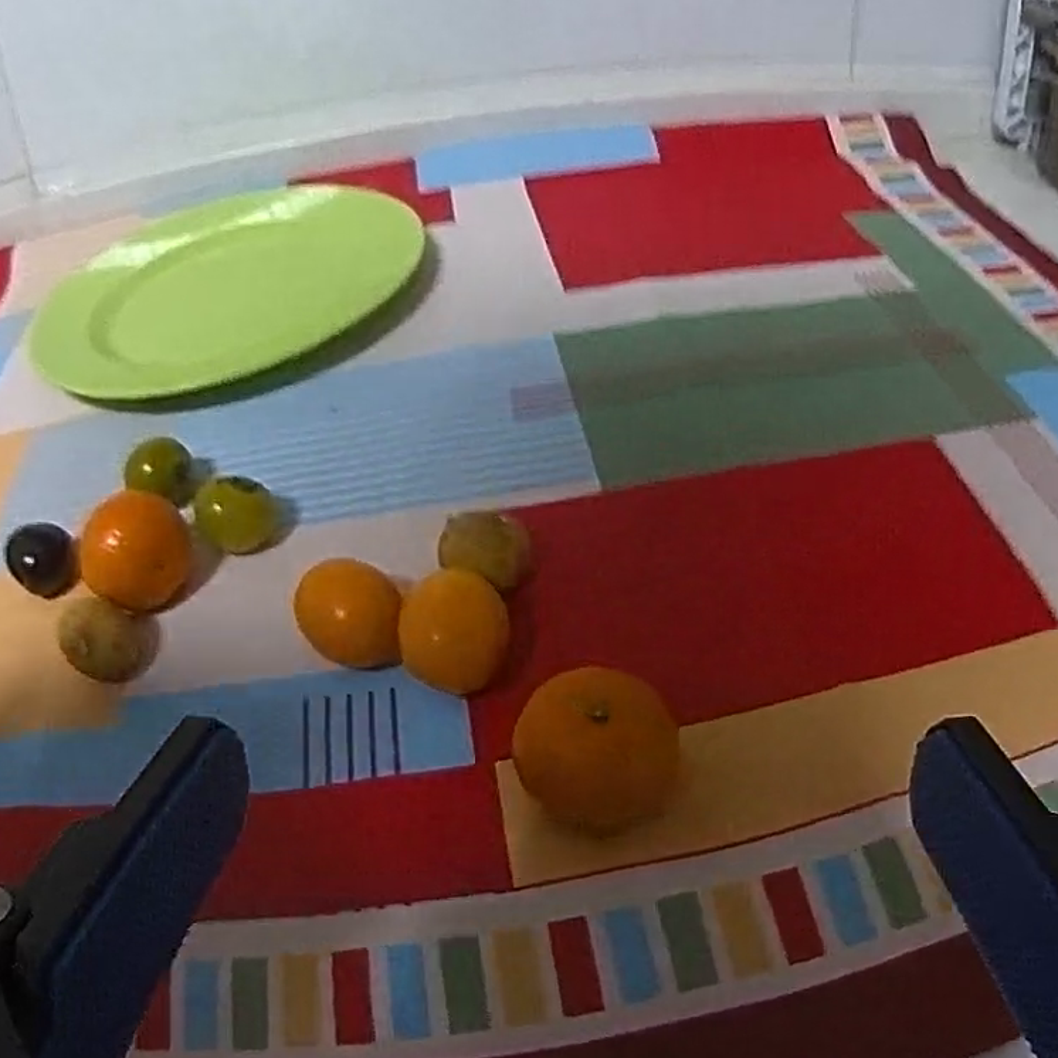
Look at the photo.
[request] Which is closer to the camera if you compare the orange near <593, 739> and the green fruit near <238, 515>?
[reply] the orange
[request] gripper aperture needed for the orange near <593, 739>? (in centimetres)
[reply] roughly 4.1 centimetres
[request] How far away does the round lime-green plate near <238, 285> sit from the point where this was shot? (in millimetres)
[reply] roughly 441 millimetres
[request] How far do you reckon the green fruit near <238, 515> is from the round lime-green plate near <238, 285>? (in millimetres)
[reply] roughly 211 millimetres
